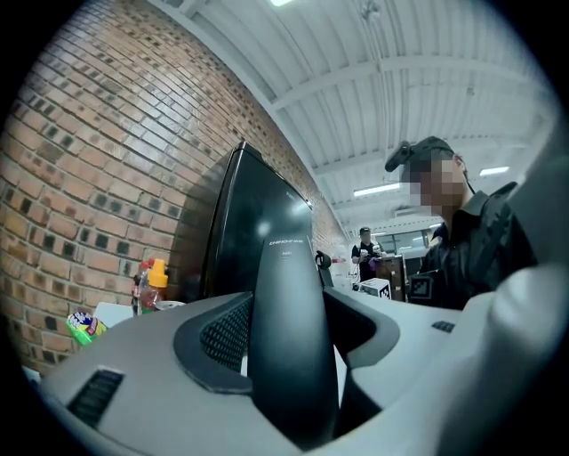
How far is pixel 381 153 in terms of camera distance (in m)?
1.960

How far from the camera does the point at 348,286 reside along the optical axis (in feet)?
5.169

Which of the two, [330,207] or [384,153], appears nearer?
[384,153]

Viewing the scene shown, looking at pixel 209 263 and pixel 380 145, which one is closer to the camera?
pixel 209 263

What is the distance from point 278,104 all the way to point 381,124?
154.3 centimetres

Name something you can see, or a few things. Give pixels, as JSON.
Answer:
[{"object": "handset", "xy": [289, 338]}]

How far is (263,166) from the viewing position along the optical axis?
34.2 centimetres

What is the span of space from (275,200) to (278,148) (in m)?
1.157

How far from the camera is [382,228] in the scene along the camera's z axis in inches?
160.22

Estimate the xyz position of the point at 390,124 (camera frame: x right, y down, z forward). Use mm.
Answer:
(1583, -1561, 1410)

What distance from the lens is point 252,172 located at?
1.000 feet

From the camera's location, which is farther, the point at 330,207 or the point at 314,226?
the point at 330,207

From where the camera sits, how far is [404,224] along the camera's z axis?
3779 millimetres

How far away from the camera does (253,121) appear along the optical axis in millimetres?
938

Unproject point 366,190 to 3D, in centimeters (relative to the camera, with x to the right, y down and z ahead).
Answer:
(166.4, -77.3, 246.6)

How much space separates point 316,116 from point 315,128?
20.3 centimetres

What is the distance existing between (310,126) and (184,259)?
2.170 metres

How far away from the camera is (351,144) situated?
6.276ft
